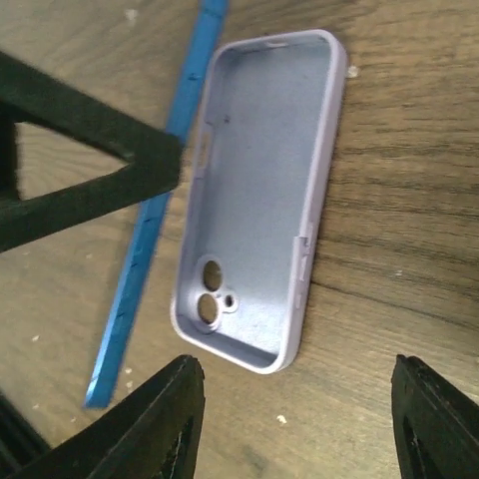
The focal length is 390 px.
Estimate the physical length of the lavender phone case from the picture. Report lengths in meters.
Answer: Around 0.154 meters
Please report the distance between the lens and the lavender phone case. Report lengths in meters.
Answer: Around 0.192 meters
